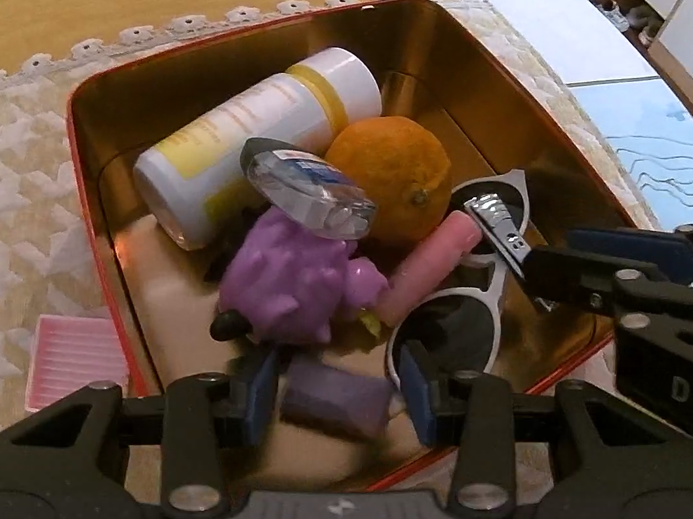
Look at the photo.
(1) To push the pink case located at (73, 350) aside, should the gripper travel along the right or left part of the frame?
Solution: Left.
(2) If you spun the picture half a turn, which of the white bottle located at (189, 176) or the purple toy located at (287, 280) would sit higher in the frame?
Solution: The purple toy.
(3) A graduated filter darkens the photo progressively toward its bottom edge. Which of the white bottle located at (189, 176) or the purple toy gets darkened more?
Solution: The purple toy.
